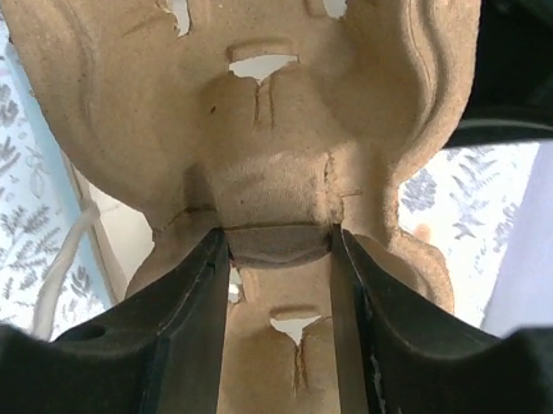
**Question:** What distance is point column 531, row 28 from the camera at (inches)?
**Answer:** 4.7 in

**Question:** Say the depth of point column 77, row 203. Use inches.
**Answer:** 16.1 in

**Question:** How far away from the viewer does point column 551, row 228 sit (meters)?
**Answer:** 0.706 m

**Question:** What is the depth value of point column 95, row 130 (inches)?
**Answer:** 4.9 in

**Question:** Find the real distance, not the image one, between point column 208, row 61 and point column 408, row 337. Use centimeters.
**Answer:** 9.7 cm

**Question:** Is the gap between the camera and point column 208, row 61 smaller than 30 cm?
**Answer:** yes

